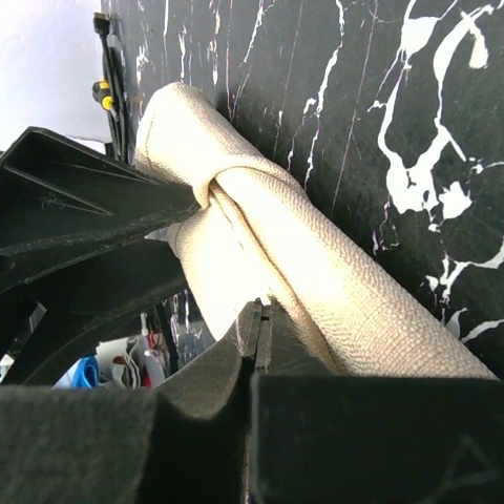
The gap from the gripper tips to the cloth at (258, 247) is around 2 centimeters.
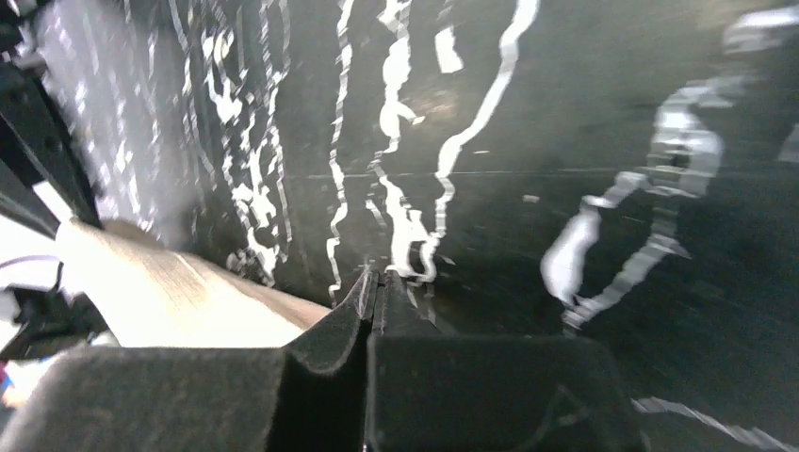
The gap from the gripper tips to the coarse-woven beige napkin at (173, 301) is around 12 centimeters.
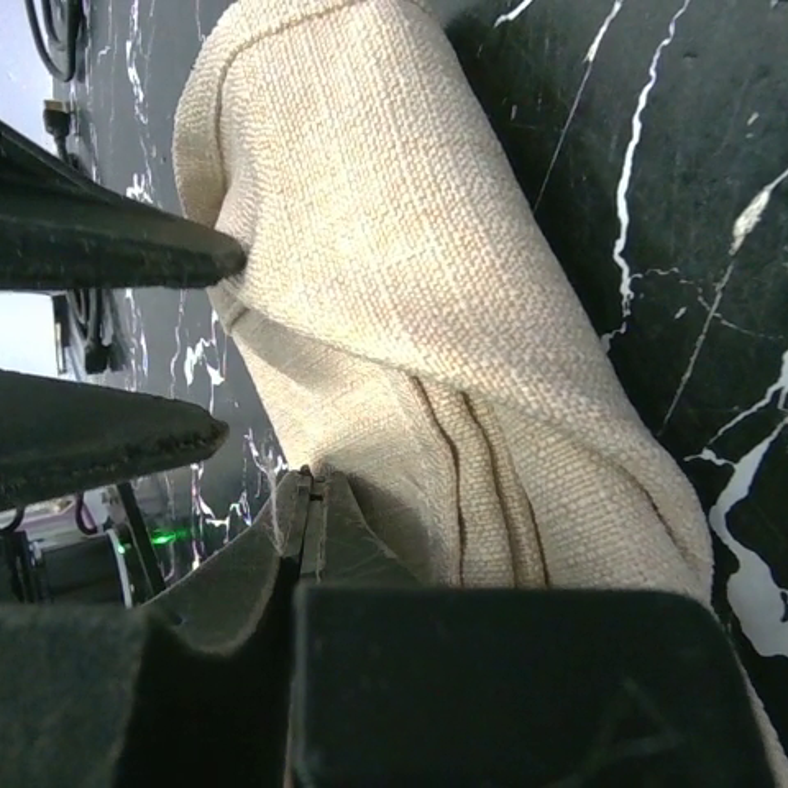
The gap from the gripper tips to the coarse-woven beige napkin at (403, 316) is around 6 centimeters.
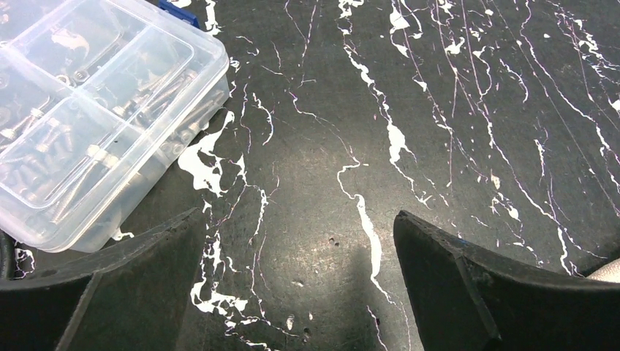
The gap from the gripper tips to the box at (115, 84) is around 12 centimeters.
